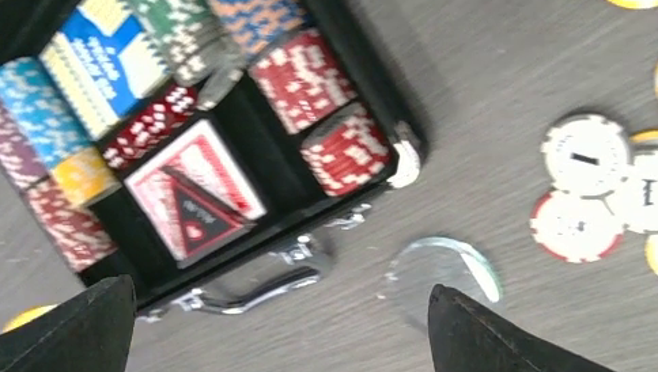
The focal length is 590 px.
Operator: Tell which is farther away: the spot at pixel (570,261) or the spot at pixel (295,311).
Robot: The spot at pixel (295,311)
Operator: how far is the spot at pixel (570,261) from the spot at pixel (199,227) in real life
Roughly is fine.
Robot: Approx. 21 centimetres
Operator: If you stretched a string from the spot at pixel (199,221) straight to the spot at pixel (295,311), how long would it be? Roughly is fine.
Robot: Approx. 9 centimetres
